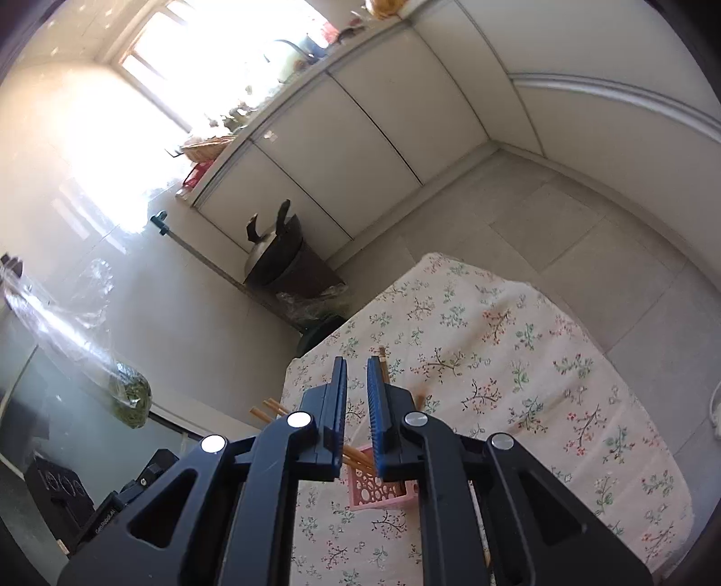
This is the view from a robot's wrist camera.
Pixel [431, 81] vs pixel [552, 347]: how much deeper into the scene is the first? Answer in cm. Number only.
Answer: 55
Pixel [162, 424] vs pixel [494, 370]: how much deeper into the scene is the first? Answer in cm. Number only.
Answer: 8
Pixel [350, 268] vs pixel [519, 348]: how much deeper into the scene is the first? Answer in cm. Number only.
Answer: 98
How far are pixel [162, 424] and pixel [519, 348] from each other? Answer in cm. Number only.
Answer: 64
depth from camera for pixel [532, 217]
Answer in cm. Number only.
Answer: 74
